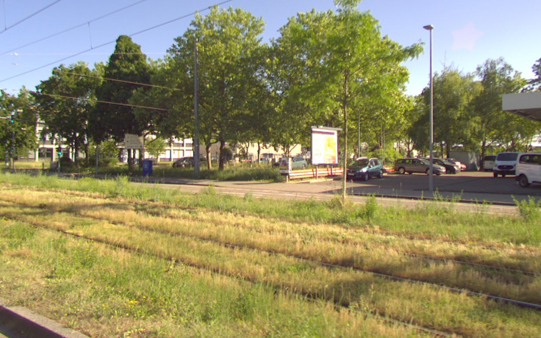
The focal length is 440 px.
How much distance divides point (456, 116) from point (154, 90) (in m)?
33.7

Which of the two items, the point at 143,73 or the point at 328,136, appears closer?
the point at 328,136

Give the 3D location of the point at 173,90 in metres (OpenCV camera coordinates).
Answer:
(-8.34, -6.53, 36.86)

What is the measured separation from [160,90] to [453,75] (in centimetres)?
3477

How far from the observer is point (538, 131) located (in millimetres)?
73840

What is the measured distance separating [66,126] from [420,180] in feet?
154

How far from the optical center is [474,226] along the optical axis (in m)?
10.3

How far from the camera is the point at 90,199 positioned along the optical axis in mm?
17969

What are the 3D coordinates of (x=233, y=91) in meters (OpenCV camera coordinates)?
(-3.12, -6.34, 36.69)

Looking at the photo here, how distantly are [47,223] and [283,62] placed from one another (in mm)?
27462

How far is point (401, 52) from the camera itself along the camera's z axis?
12.0 metres

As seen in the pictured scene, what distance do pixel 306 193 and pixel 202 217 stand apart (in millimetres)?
14828

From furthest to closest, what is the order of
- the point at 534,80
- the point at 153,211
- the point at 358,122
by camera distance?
1. the point at 534,80
2. the point at 358,122
3. the point at 153,211

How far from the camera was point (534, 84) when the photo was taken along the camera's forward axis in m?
57.5

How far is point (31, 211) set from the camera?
45.6ft

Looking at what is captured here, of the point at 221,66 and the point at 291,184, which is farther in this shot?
the point at 221,66

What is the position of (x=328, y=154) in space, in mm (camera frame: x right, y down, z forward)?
(4461, -1139, 34240)

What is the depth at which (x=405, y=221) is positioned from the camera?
11.2 metres

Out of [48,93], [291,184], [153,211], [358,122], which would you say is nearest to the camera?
[153,211]

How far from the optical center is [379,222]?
1060 cm

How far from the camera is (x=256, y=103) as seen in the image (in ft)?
126

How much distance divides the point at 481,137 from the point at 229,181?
106 feet
